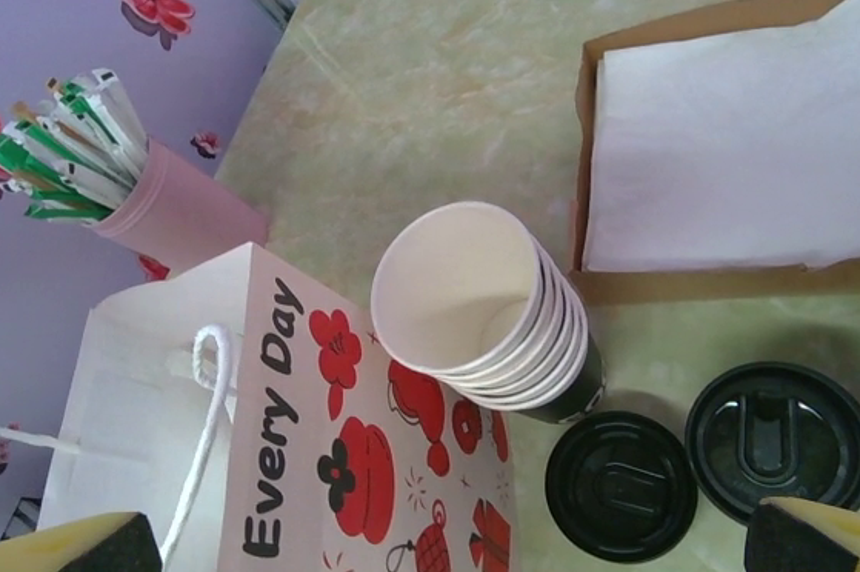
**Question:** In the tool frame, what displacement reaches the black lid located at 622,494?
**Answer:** In the gripper frame, the offset from the fingertips to the black lid located at 622,494 is 11.2cm right, 19.4cm down and 21.7cm forward.

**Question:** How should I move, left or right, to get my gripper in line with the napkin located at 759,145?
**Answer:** For alignment with the napkin, the direction of travel is right.

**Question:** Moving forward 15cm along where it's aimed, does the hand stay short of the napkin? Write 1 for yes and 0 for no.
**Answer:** 1

